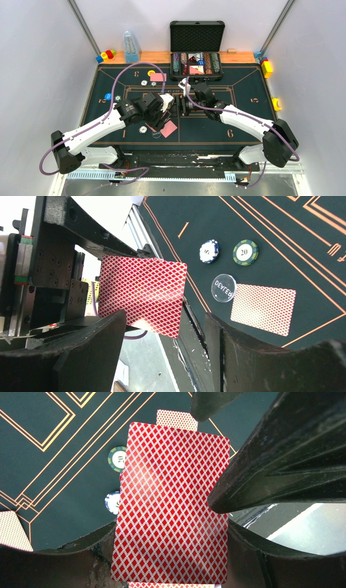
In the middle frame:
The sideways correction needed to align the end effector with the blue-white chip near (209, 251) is 7.7 centimetres right.
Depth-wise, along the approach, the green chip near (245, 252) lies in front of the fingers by 14.5 centimetres.
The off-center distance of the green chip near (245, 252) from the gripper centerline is 12.3 centimetres right.
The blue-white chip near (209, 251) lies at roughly 32.7 centimetres from the camera.
